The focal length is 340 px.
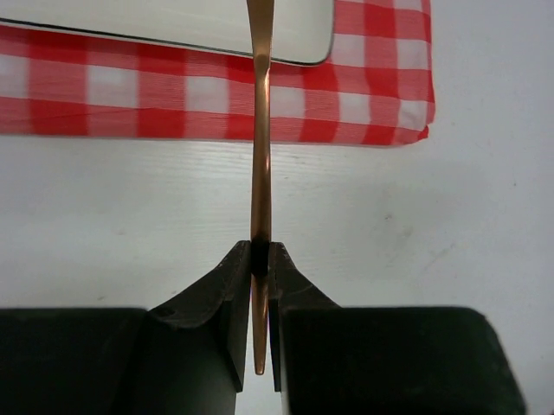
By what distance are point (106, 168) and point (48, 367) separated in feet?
0.796

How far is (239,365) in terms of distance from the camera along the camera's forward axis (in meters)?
0.088

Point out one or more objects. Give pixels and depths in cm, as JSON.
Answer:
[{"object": "thin copper utensil", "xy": [260, 156], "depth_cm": 14.2}, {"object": "white plate", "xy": [173, 22], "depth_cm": 23.2}, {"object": "dinner table", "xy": [450, 225], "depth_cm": 37.4}]

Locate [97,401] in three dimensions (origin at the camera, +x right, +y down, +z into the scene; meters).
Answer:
(-0.015, 0.016, 0.028)

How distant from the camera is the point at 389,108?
1.012 feet

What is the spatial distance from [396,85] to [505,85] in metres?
0.189

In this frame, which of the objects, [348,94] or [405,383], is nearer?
[405,383]

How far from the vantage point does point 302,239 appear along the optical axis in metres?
0.305

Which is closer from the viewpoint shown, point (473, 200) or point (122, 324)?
point (122, 324)

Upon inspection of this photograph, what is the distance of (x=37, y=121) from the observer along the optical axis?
0.705 feet

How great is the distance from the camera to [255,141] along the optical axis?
143 millimetres

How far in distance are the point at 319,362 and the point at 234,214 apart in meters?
0.254

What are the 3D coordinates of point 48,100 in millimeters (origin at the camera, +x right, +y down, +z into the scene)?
(-146, -71, 212)

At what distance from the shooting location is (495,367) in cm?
3.0

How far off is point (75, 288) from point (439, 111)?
14.90 inches

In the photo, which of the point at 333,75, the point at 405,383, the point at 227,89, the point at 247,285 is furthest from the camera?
the point at 333,75

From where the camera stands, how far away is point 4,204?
0.222 m

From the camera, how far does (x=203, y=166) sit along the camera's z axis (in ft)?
0.886
